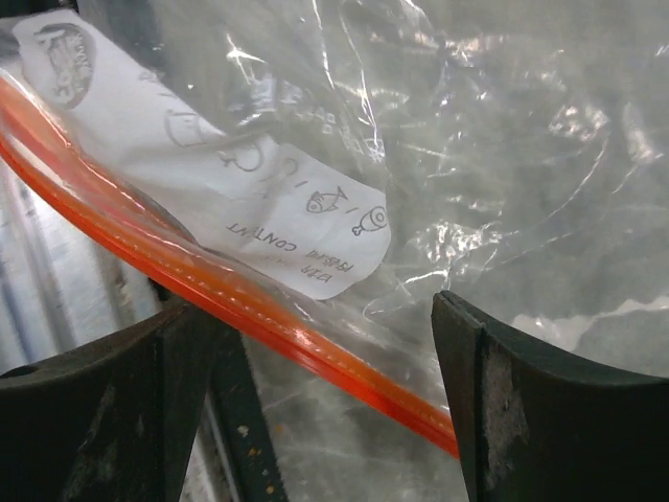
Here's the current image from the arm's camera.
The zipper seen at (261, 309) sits 15.0 centimetres from the camera.
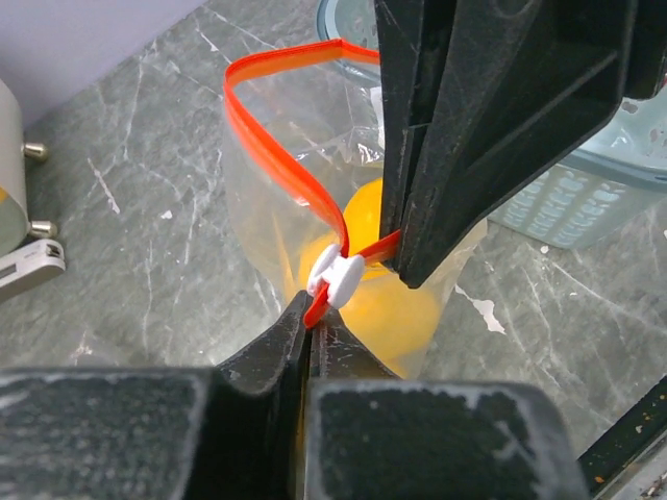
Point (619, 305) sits 34.6 centimetres from the camera.
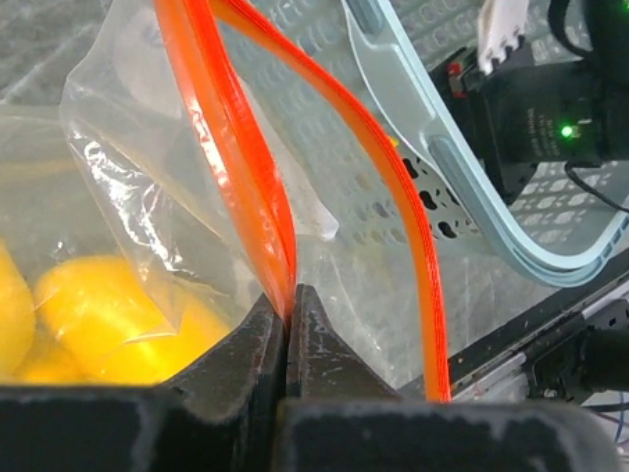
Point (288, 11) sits 29.9 centimetres from the camera.
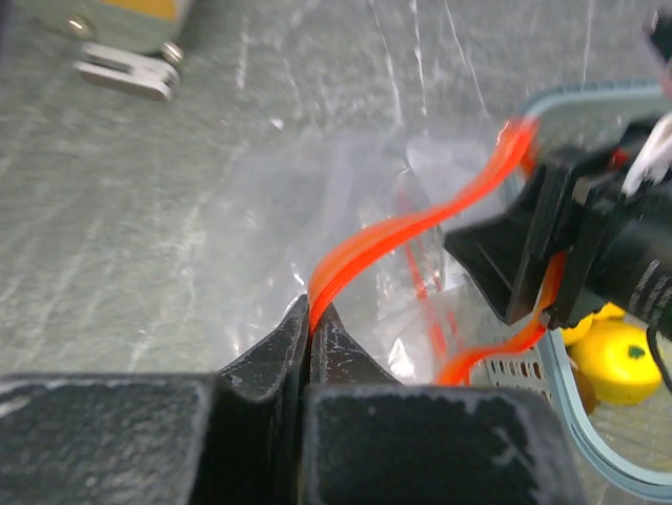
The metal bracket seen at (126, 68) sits 46.0 centimetres from the camera.
